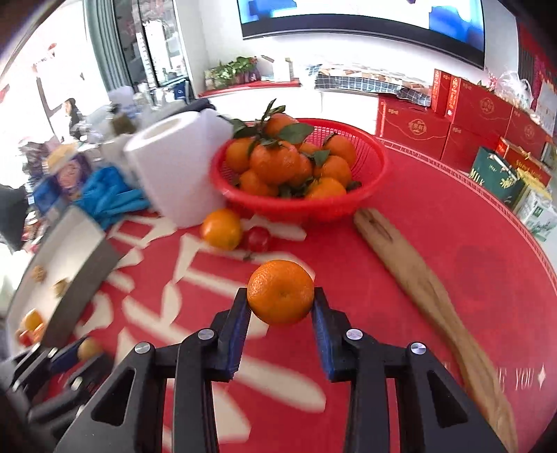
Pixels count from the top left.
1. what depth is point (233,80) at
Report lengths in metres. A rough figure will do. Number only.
1.23
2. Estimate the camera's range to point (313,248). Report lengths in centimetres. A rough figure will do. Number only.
15
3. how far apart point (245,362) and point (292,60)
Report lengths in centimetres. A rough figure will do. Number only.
154
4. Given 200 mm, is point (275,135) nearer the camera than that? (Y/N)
Y.
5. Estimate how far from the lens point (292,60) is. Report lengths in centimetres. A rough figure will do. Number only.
104
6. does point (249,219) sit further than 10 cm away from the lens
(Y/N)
Y.
